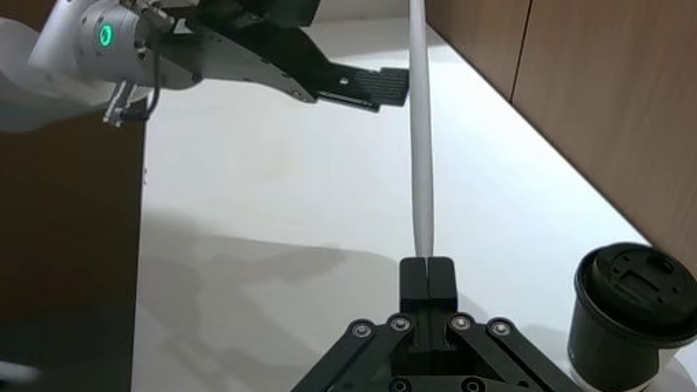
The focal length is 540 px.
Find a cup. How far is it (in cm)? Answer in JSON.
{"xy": [641, 304], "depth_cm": 36.0}
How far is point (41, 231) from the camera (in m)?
1.14
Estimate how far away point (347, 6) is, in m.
1.03
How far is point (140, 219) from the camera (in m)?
0.55
